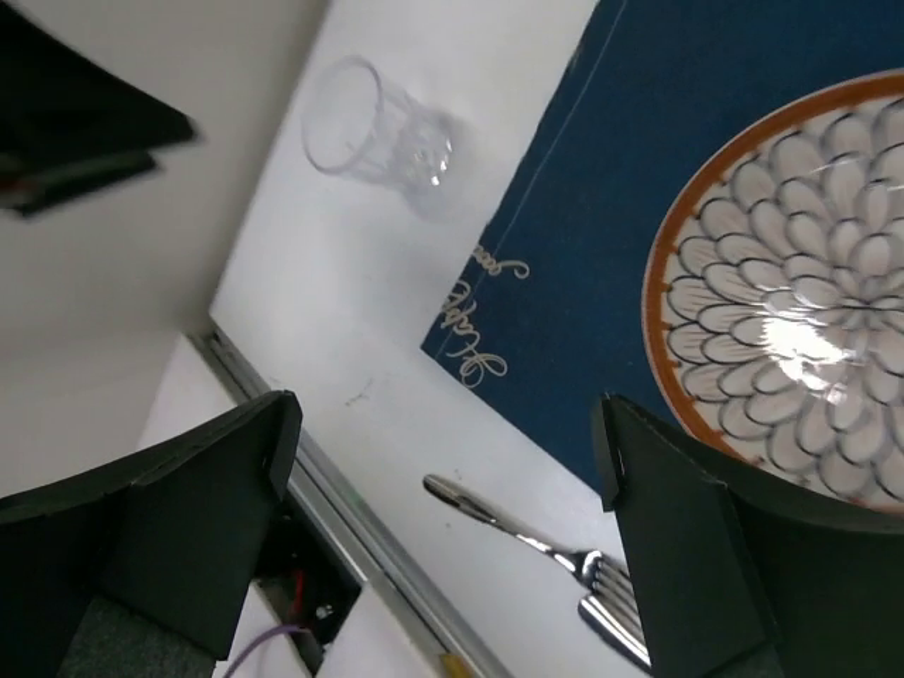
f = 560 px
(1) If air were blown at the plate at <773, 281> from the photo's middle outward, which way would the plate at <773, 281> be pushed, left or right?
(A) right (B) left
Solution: A
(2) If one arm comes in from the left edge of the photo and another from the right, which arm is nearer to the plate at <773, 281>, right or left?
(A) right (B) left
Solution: A
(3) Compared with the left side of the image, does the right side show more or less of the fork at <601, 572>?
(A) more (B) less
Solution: A
